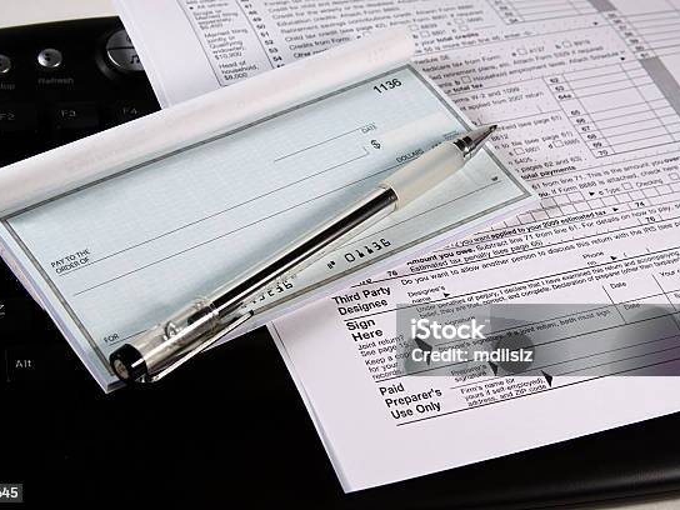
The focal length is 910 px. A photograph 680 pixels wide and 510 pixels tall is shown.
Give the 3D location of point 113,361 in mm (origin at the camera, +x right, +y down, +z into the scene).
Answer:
(-85, 40, 340)

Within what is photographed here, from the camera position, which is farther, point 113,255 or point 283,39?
point 283,39

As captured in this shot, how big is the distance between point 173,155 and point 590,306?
0.65 ft

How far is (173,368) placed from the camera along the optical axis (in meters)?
0.35

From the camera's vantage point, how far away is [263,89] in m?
0.44

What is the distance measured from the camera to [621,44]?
1.78 ft

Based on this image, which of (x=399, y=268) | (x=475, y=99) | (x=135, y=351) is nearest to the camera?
(x=135, y=351)

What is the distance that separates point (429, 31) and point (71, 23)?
198mm

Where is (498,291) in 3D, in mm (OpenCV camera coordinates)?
(69, 16, 402)

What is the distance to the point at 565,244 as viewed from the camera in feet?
1.40

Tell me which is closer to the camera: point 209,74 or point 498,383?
point 498,383

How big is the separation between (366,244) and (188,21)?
19cm

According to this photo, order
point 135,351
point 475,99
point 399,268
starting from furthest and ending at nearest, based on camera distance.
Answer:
point 475,99, point 399,268, point 135,351

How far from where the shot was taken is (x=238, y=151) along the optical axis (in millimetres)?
426

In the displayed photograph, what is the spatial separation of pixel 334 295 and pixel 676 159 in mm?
209

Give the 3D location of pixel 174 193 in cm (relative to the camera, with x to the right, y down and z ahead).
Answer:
(-7, -3, 40)

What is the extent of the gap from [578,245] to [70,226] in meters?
0.23

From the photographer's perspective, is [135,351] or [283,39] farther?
[283,39]

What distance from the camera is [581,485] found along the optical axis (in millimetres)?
353

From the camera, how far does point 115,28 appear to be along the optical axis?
19.4 inches

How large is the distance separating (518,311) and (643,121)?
161 millimetres

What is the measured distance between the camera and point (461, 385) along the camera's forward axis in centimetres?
37

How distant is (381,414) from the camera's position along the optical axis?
360 millimetres
